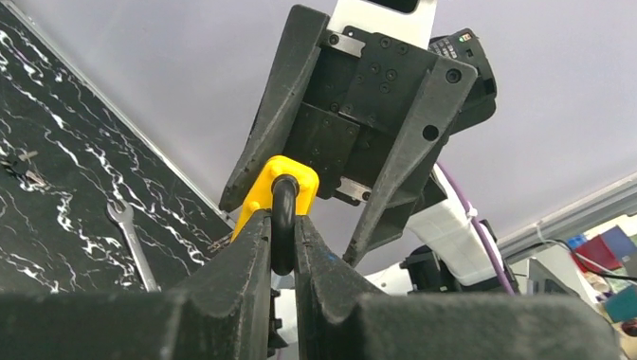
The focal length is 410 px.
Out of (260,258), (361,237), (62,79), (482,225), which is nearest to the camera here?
(260,258)

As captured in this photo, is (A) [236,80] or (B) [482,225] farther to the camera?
(A) [236,80]

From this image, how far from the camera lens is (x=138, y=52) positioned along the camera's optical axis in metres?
0.751

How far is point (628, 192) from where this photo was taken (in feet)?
2.221

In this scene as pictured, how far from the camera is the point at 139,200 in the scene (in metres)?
0.695

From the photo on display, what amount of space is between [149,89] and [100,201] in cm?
26.1

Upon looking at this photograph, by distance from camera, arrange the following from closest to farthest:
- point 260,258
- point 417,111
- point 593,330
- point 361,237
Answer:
1. point 593,330
2. point 260,258
3. point 361,237
4. point 417,111

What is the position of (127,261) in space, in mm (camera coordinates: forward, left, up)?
(613, 295, -125)

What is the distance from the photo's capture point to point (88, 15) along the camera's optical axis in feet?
2.421

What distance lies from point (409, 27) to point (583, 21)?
500mm

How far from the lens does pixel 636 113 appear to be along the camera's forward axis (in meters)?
0.644

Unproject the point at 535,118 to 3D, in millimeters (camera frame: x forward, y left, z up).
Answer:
(676, -345, 98)

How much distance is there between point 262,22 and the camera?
0.682 m

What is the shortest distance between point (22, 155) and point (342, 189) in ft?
1.823

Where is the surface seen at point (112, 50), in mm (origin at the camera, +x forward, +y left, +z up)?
(761, 401, 252)

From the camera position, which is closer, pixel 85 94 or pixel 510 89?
pixel 510 89

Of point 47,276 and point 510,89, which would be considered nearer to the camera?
point 47,276

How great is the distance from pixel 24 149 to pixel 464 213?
0.614m

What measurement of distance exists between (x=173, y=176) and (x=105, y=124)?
15.8 centimetres

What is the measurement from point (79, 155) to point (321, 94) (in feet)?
1.856

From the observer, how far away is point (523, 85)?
2.146ft

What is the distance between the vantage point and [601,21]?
0.592 meters

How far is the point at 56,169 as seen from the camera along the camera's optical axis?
0.604m
